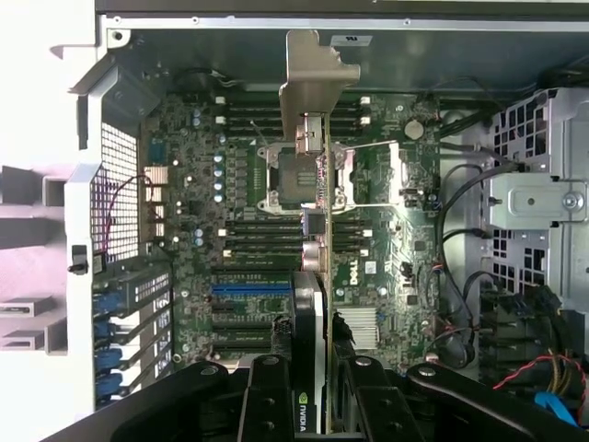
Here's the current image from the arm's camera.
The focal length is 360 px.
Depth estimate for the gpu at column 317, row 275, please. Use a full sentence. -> The distance from the camera to the gpu at column 317, row 275 is 15.2 cm.
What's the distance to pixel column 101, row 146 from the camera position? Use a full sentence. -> The camera is separated from pixel column 101, row 146 by 24.8 cm.
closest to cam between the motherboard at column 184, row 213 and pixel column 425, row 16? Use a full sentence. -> Between the motherboard at column 184, row 213 and pixel column 425, row 16, the one that comes first in depth is pixel column 425, row 16.
